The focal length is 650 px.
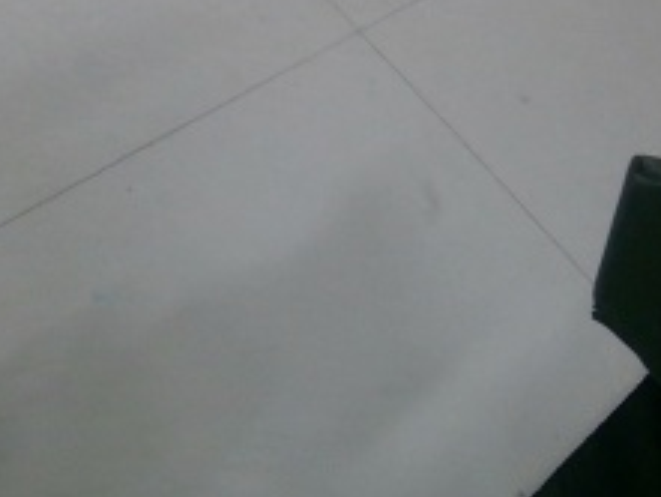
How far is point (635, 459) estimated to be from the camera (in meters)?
0.148

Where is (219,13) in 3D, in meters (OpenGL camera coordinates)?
(-0.029, 0.062, -0.167)

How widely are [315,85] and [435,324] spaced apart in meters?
0.066

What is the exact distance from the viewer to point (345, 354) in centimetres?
13.9

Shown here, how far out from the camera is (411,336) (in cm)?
14.5

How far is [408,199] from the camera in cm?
16.0

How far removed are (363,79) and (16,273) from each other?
0.324 feet

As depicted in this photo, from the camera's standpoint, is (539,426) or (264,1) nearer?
(539,426)

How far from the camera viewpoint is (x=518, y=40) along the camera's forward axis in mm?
192

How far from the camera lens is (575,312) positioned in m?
0.160

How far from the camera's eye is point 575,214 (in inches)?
6.76

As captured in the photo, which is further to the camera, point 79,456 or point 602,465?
point 602,465

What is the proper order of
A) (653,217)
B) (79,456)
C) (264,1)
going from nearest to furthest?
(653,217)
(79,456)
(264,1)

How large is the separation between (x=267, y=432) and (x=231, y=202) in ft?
0.167

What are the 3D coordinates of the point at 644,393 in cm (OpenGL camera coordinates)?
(6.8, -3.2, -15.5)

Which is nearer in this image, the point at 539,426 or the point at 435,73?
the point at 539,426

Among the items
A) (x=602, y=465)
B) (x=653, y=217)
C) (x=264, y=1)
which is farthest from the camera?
(x=264, y=1)

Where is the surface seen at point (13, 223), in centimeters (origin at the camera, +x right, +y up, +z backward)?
(-6.7, 0.5, -12.9)

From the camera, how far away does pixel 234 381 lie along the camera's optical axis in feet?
0.426

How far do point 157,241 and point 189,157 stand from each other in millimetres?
23

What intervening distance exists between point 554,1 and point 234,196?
12.1 cm

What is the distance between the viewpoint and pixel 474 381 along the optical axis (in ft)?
0.477

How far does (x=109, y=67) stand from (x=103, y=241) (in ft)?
0.152
